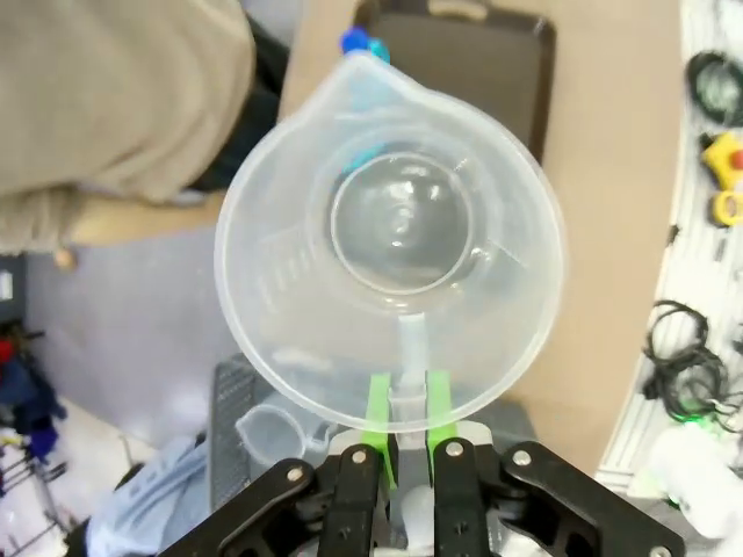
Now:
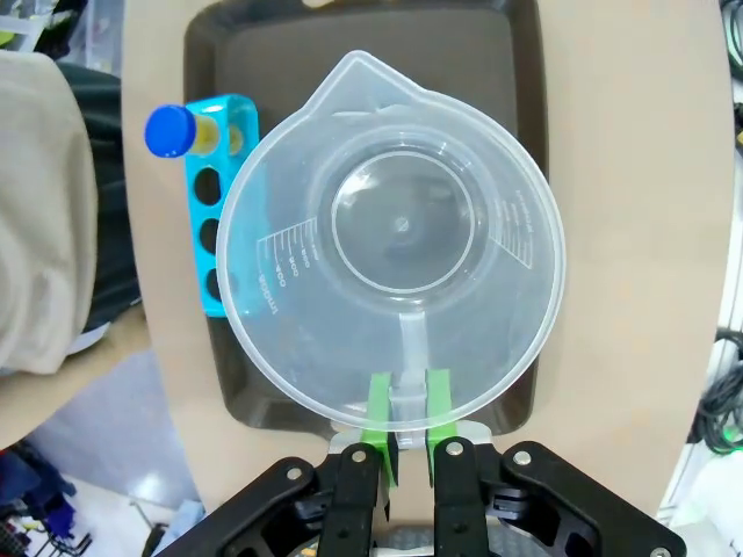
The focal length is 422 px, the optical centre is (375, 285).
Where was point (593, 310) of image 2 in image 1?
[570, 224]
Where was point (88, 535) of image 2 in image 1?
[64, 464]
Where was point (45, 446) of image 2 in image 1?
[51, 363]
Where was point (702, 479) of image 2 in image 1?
[660, 446]
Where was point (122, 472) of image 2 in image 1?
[120, 405]
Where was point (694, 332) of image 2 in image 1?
[644, 262]
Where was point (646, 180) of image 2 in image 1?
[612, 148]
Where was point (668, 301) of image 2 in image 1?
[623, 232]
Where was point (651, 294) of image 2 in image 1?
[611, 223]
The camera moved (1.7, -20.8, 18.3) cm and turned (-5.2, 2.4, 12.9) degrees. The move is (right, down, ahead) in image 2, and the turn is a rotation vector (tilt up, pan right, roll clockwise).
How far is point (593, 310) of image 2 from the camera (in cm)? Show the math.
Same point in image 1: (570, 224)
Lens distortion: too large to triangulate
Estimated depth ≈ 34.5 cm
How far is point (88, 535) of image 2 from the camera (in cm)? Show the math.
Same point in image 1: (64, 464)
Lens distortion: too large to triangulate
Estimated depth ≈ 207.0 cm
